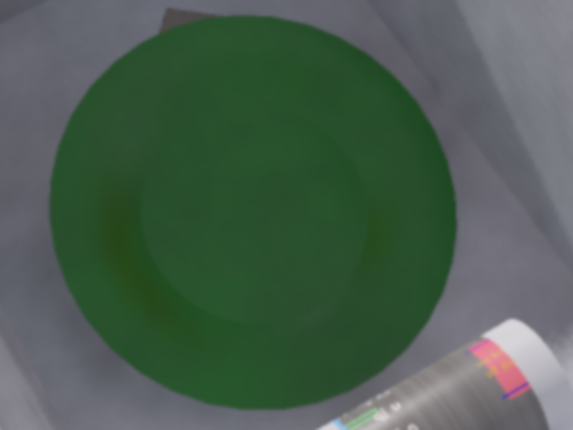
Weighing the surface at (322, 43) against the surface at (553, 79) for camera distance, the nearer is the surface at (553, 79).
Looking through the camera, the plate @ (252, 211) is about four hundred ninety-three millimetres away.
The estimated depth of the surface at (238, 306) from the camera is four hundred seventy-nine millimetres.
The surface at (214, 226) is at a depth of four hundred eighty-eight millimetres.
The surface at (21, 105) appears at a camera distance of five hundred forty-nine millimetres.
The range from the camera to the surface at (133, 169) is four hundred eighty-seven millimetres.
